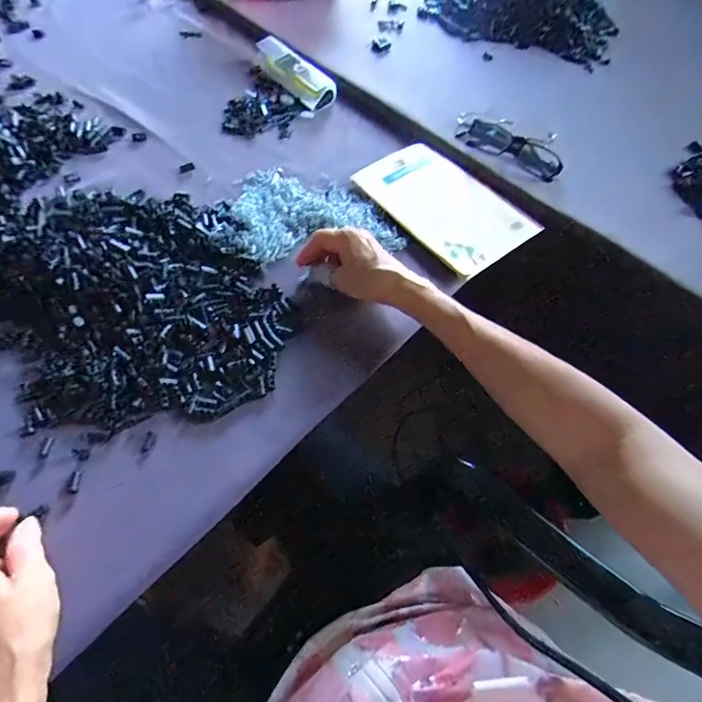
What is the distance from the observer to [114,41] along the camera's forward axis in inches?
26.68

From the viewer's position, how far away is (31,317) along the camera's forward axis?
1.300ft

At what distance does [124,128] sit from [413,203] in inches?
16.33

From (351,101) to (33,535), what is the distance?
0.649 metres

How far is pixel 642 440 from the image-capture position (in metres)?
0.300

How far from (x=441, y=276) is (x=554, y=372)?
0.178m

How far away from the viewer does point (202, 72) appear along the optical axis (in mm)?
647

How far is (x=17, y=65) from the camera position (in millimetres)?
625

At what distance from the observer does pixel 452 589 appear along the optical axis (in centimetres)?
37.8

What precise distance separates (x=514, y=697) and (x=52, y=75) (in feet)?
2.999

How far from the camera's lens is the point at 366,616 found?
0.365 metres

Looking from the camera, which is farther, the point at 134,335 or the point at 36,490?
the point at 134,335

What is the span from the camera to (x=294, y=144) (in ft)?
1.901

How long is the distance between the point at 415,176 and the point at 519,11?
0.489m

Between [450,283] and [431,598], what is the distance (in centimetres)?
31.9

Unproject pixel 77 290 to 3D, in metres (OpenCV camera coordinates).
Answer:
(-0.267, -0.059, 0.398)

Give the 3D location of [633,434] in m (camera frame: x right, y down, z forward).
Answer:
(0.210, 0.062, 0.303)

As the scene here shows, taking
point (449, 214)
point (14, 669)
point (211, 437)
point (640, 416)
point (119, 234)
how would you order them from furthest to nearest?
point (449, 214) > point (119, 234) > point (211, 437) > point (640, 416) > point (14, 669)

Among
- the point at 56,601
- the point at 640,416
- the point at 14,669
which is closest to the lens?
the point at 14,669

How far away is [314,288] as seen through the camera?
1.441 ft

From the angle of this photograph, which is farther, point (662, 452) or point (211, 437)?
point (211, 437)

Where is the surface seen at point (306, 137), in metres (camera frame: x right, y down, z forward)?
(-0.064, -0.310, 0.591)

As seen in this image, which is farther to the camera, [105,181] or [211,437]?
[105,181]
